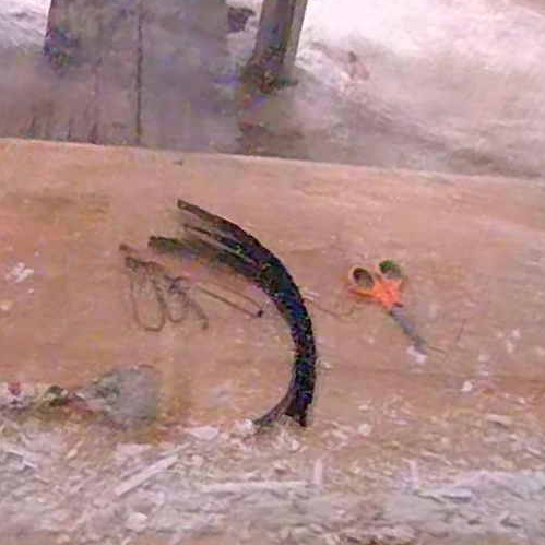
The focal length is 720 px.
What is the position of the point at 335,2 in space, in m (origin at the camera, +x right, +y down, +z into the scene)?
(0.194, -0.846, 2.448)

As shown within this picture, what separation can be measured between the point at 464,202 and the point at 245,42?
1509 mm

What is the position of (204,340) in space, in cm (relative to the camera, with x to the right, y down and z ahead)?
(-6.7, 6.7, 70.8)

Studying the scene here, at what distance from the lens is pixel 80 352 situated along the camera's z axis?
0.68m

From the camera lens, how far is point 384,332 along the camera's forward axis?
74.6cm

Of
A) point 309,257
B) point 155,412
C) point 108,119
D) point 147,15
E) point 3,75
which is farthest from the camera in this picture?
point 3,75

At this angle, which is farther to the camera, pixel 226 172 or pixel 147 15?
pixel 147 15

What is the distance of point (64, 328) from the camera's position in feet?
2.27

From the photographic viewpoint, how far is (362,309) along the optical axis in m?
0.76

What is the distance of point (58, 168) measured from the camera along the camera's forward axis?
83.2 centimetres

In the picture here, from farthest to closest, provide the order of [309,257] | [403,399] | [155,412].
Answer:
[309,257] → [403,399] → [155,412]

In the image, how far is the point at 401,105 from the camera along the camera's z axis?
8.304 feet

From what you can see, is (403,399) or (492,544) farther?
(403,399)

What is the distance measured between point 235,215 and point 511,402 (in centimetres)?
35.2

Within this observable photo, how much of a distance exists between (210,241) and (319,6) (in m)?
1.84

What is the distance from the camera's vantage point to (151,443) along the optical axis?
61.4cm

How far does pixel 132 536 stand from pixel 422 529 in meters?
0.25

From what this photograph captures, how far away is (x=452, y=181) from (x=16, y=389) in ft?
1.94

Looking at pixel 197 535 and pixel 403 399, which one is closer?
pixel 197 535

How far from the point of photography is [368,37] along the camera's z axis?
8.051 feet

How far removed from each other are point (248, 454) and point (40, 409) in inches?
7.42

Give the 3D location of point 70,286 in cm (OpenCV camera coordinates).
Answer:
(-20.6, 1.4, 72.5)

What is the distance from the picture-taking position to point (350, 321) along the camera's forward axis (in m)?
0.74
